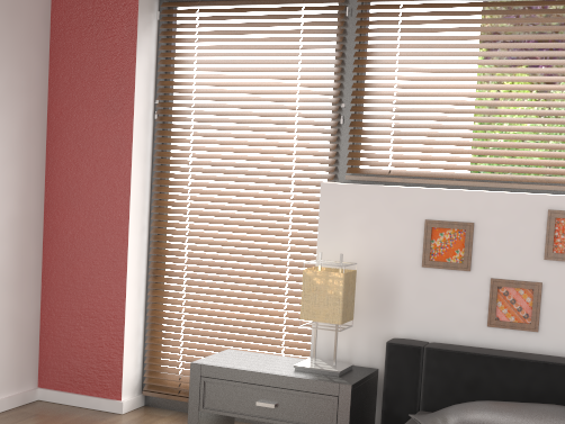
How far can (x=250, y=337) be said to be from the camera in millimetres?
4834

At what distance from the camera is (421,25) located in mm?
4575

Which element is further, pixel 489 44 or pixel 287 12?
pixel 287 12

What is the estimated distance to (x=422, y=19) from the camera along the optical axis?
4529 millimetres

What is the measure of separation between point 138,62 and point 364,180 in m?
1.24

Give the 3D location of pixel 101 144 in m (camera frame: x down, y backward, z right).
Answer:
(-0.33, -4.89, -0.89)

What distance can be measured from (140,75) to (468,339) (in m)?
2.00

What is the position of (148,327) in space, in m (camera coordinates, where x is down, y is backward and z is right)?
(0.59, -5.02, -0.68)

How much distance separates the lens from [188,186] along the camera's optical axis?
491 cm

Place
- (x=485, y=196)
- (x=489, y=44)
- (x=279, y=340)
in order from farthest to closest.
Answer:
1. (x=279, y=340)
2. (x=489, y=44)
3. (x=485, y=196)

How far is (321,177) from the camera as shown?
184 inches

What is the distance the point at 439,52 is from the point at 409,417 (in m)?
1.60

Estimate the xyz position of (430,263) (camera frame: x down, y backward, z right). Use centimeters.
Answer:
(22, -422, 61)

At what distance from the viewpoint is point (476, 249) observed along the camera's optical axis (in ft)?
13.7

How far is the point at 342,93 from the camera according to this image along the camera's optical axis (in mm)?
4676

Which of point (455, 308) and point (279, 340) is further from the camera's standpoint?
point (279, 340)

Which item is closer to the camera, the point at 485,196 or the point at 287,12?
the point at 485,196

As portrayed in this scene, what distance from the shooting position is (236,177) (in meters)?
4.85

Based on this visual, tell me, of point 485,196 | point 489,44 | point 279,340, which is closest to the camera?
point 485,196

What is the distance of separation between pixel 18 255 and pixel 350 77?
1.82 meters

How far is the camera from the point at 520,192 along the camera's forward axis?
14.0ft

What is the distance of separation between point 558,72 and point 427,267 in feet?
3.22

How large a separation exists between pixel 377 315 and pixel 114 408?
1462mm
